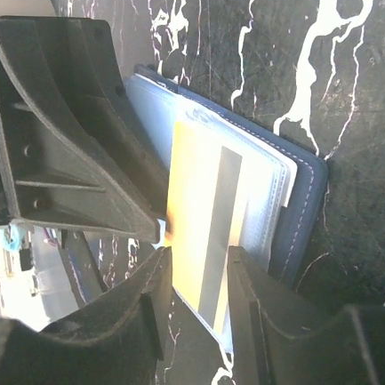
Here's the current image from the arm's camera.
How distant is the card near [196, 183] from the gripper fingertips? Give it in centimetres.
Around 3.5cm, I'd say.
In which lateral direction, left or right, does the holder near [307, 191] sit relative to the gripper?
Hmm, right.
